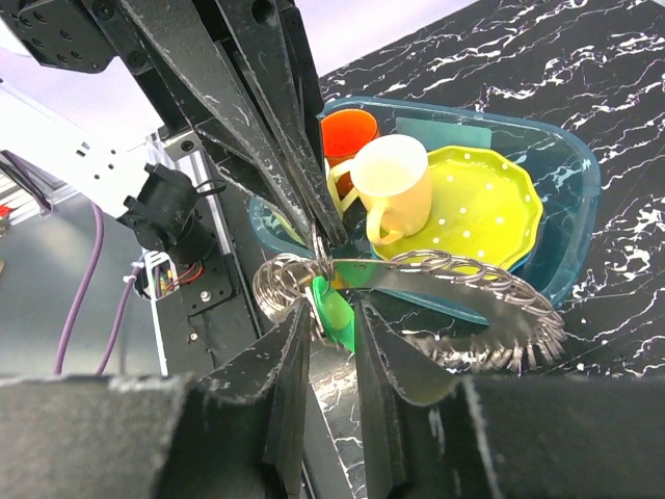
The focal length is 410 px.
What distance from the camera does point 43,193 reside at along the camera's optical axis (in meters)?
0.718

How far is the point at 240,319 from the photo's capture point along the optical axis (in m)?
0.515

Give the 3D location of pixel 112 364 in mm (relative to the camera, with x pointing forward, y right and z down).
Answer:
(529, -294, 145)

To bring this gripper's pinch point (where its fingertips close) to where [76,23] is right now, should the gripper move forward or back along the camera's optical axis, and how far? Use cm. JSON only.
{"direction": "forward", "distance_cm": 6.8}

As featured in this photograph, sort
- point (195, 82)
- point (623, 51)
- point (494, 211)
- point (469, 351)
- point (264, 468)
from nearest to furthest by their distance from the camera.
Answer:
point (264, 468) < point (195, 82) < point (469, 351) < point (494, 211) < point (623, 51)

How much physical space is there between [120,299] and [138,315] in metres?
0.047

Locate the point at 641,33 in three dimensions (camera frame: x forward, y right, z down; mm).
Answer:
(592, 448, -323)

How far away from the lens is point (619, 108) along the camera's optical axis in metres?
0.537

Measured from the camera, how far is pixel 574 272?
1.192ft

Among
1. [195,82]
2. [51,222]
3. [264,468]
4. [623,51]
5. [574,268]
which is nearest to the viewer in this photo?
[264,468]

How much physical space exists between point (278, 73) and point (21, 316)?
2.227ft

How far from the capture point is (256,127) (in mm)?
136

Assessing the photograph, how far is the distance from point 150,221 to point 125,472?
476 mm

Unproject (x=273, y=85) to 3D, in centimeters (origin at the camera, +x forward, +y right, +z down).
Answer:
(13.6, -2.1, -5.6)

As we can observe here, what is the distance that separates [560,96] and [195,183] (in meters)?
0.562

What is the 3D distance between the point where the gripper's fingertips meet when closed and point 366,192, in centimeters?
27.7

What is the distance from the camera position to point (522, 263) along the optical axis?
43.7 centimetres

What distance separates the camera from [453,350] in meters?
0.434

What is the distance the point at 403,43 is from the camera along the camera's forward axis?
2.338 feet

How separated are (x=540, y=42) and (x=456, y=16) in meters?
0.162

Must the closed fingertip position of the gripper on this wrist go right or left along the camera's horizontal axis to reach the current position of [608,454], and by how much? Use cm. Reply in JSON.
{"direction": "right", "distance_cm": 2.3}

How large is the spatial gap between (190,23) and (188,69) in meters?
0.014

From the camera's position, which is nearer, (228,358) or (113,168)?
(113,168)

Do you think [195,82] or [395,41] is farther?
[395,41]

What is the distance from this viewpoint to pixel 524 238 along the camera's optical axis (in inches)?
17.20

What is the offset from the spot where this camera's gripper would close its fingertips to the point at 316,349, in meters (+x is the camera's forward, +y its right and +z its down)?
(0.326, -0.022, 0.092)

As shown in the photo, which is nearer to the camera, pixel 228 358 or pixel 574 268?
pixel 574 268
